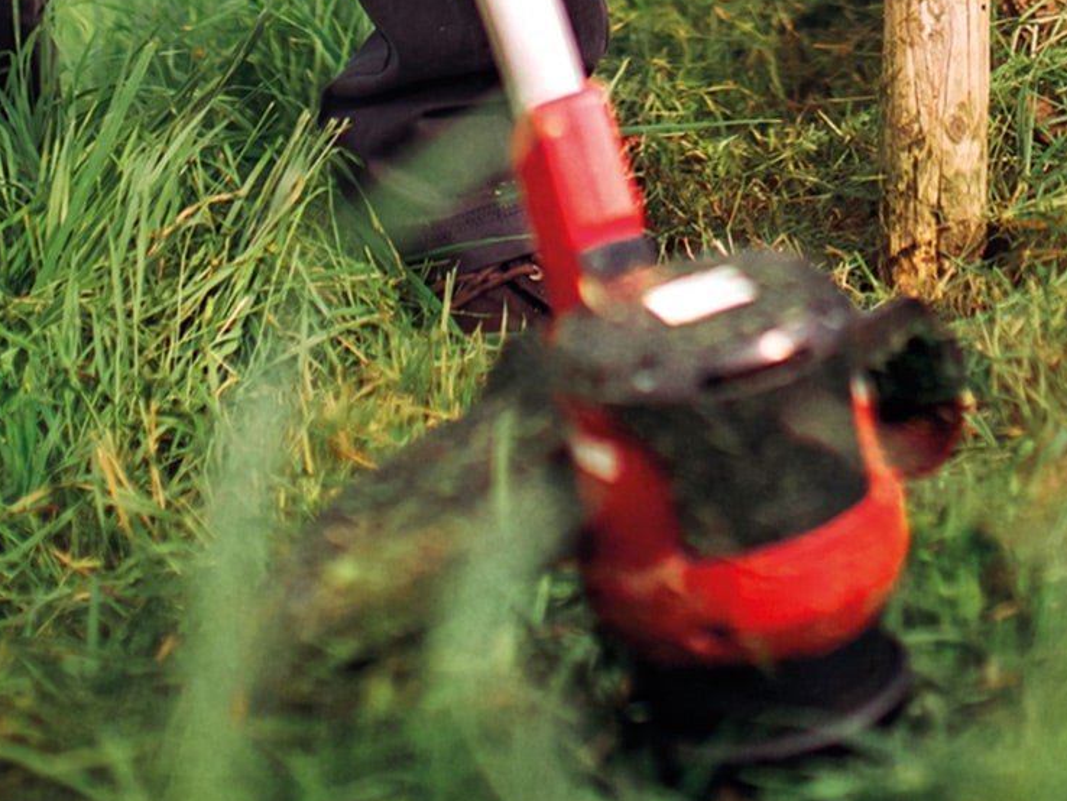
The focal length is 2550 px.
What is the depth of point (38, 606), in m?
1.121
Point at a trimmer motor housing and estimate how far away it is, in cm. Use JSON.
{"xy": [749, 490], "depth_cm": 83.9}
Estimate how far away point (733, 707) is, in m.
0.866
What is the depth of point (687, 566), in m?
0.845
